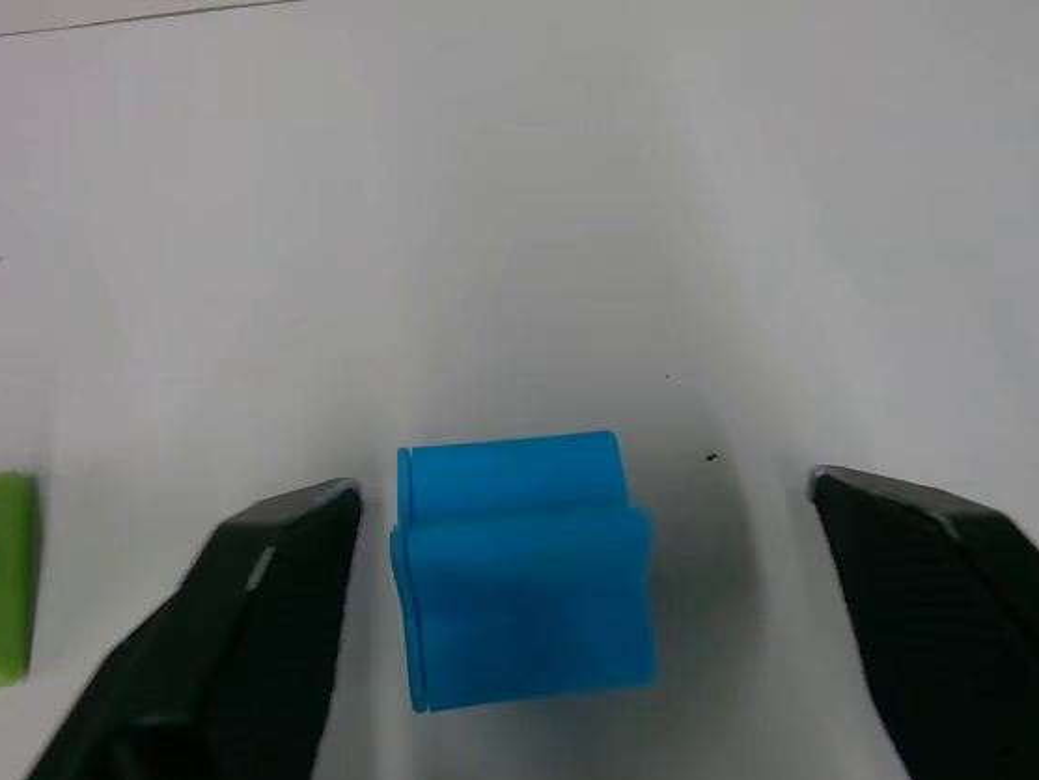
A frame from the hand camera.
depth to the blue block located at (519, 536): 9.1 centimeters.
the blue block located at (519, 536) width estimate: 3.2 centimeters.
